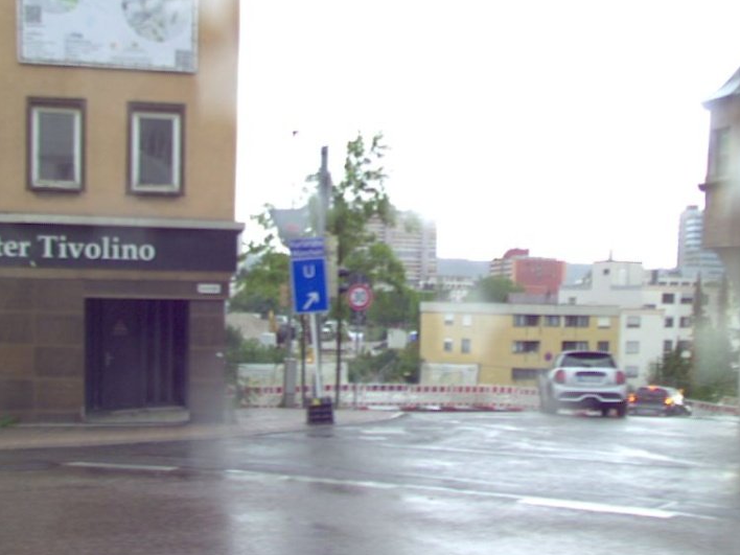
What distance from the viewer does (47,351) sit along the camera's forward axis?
18.8 metres

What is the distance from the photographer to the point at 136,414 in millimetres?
20988

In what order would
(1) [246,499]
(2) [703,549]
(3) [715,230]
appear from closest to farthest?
(2) [703,549] < (1) [246,499] < (3) [715,230]

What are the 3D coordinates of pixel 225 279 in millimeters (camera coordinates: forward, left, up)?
(19406, 2707, -56)

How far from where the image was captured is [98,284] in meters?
19.0

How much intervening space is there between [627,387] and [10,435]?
1231 centimetres

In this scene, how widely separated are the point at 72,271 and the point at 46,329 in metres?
1.13

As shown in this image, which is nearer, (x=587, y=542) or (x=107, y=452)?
(x=587, y=542)

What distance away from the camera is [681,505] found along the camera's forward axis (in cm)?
964

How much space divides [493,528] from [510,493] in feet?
6.13

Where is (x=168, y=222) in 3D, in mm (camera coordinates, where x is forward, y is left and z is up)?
(19176, 3706, 962)

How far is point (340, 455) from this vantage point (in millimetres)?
13510

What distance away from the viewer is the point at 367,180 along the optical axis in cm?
2824

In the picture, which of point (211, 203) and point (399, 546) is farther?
point (211, 203)

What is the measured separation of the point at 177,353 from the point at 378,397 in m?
23.4

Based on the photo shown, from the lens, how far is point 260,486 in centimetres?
1104

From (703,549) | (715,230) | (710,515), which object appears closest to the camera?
(703,549)

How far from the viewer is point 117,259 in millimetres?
18948

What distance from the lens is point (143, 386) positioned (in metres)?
21.6

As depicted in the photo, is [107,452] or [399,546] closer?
[399,546]

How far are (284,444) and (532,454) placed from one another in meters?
3.50

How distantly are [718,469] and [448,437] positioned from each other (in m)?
4.87

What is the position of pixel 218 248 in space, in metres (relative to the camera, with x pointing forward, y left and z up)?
(19.32, 2.80, 0.51)
